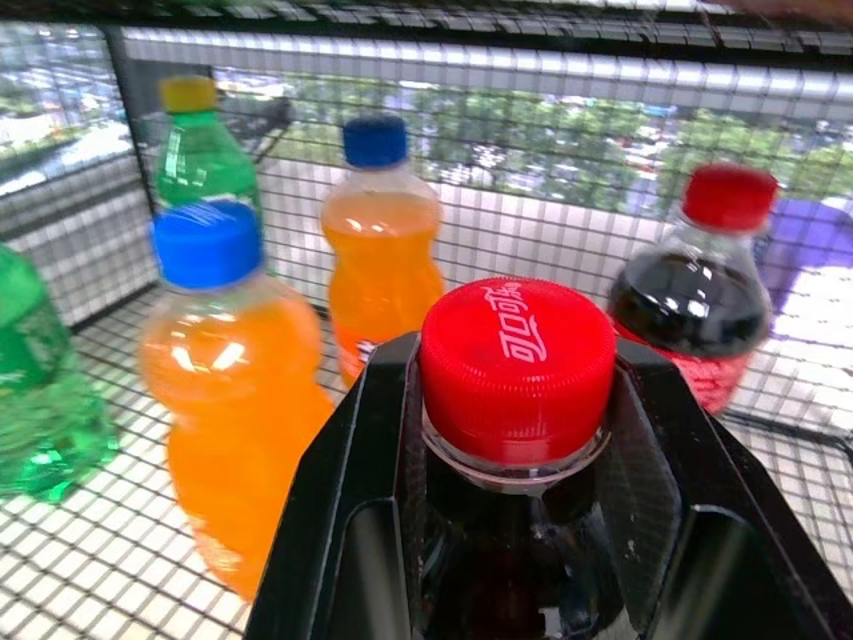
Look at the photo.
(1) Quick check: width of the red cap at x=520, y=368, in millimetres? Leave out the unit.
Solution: 27
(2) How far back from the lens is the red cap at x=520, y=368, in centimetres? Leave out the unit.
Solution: 7.2
